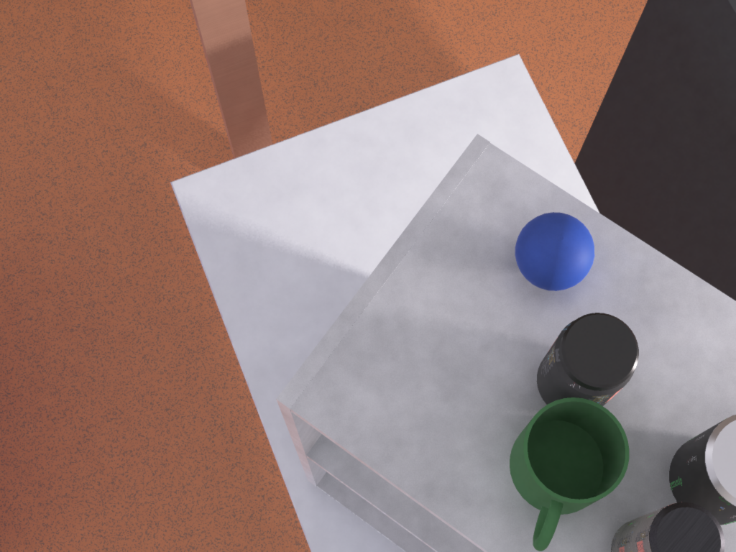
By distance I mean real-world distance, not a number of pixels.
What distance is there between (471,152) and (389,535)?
608mm

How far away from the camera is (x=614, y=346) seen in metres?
0.822

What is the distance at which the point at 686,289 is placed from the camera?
3.144ft

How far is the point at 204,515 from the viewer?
225.6 centimetres

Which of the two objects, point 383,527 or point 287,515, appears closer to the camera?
point 383,527

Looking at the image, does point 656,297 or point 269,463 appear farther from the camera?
point 269,463

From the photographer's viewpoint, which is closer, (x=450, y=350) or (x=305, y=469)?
(x=450, y=350)

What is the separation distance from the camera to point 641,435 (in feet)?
3.014

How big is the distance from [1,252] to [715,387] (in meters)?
1.878

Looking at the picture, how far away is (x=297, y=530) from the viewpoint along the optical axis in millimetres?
2247

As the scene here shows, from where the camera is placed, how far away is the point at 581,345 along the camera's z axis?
82.2cm

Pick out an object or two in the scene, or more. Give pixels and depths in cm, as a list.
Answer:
- mug (568, 461): 90.8 cm

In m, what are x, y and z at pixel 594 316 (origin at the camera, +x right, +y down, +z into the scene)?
(0.173, 0.031, 0.829)

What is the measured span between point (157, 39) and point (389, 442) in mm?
1897

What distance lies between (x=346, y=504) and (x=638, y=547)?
0.668 meters

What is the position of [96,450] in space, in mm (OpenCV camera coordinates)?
(-573, 368, 2298)

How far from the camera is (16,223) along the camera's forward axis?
8.052 ft

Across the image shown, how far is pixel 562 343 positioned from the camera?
0.824m
